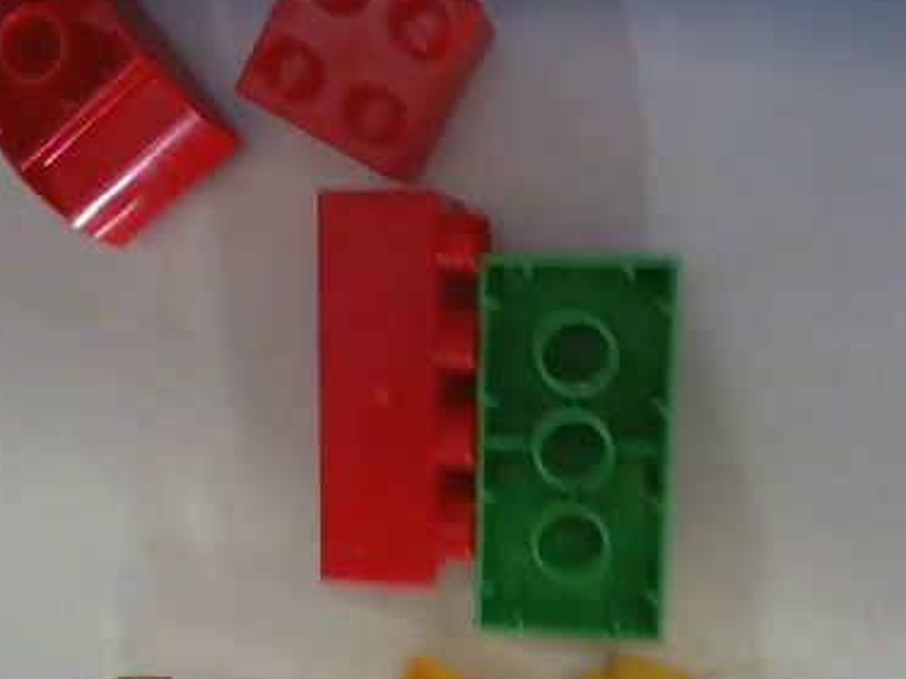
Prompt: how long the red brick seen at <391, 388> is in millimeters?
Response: About 63 mm.

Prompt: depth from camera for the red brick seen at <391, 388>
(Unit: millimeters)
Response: I'd say 149 mm.

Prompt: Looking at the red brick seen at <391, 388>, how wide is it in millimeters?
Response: Just about 25 mm.

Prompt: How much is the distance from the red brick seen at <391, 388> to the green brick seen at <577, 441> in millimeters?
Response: About 32 mm, straight-line.

